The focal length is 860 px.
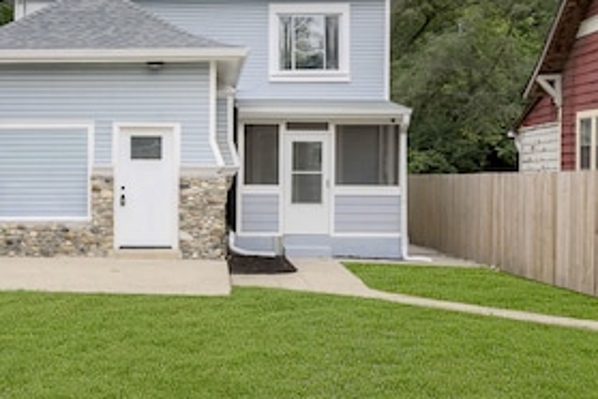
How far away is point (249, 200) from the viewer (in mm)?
16851

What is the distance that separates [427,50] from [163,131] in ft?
39.1

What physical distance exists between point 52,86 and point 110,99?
3.26ft

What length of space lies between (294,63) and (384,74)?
1.90m

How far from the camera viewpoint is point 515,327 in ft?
29.3

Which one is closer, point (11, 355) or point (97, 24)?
point (11, 355)

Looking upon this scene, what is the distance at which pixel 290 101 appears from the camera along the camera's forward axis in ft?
58.4

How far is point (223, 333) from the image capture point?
801 centimetres

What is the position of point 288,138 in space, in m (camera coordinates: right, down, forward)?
(-0.23, -1.21, 16.95)

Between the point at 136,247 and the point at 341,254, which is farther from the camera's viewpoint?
the point at 341,254

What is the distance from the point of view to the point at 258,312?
9299 millimetres

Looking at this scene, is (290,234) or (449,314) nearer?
(449,314)

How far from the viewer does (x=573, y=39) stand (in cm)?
1577

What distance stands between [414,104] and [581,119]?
9.21 m

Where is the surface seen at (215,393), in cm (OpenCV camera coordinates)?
(-58, 131, 596)

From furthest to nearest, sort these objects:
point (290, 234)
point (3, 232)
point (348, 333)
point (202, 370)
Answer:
point (290, 234) → point (3, 232) → point (348, 333) → point (202, 370)

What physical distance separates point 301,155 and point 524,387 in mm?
10848

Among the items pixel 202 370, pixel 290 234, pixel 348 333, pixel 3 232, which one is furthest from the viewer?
pixel 290 234

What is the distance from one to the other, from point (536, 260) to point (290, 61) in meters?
7.17

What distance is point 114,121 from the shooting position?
13845mm

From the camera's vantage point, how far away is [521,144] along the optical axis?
19.5m

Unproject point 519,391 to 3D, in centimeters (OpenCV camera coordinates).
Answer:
(152, 132, 641)

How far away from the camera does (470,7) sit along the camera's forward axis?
25633mm
